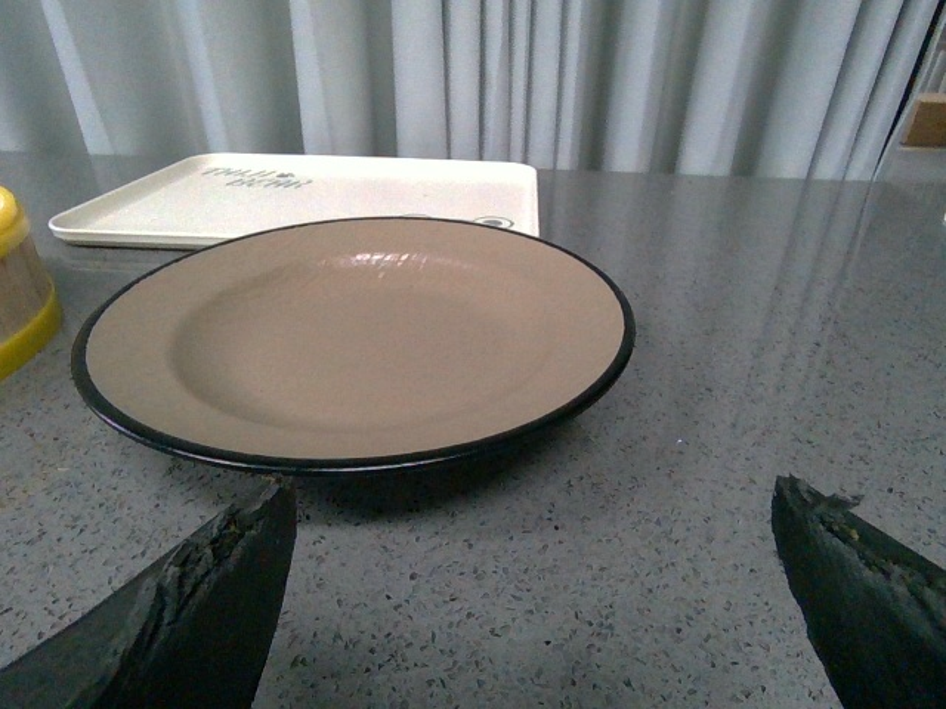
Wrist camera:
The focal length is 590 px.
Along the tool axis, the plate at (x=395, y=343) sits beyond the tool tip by 6.9 in.
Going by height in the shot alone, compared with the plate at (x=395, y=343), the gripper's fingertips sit lower.
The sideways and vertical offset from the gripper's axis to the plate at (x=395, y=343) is 1.8 in to the left and 2.6 in down.
